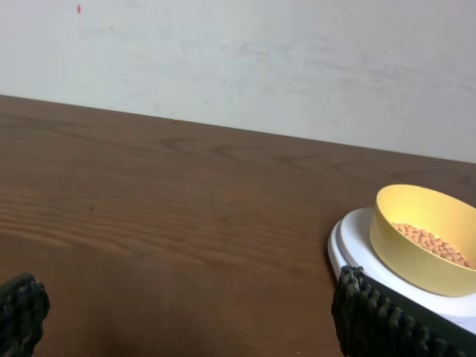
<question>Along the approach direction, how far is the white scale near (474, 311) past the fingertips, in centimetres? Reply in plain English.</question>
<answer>The axial distance from the jaws to the white scale near (474, 311) is 12.9 centimetres.</answer>
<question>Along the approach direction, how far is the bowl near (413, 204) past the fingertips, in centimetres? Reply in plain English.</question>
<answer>The axial distance from the jaws to the bowl near (413, 204) is 22.4 centimetres.</answer>
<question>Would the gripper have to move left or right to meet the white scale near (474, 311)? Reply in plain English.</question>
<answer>To center on the white scale near (474, 311), the arm must translate right.</answer>
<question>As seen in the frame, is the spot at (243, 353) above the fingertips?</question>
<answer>No.</answer>
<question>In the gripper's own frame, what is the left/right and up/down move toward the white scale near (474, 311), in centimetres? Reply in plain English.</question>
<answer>To line the gripper up with the white scale near (474, 311) in its own frame, it should move 24.6 centimetres right and 15.4 centimetres down.</answer>
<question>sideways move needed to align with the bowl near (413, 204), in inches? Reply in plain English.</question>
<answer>The lateral move that lines the hand up with the bowl near (413, 204) is 9.3 inches right.</answer>
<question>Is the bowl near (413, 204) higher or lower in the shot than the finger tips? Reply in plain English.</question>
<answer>In the shot, the bowl near (413, 204) appears higher than the finger tips.</answer>
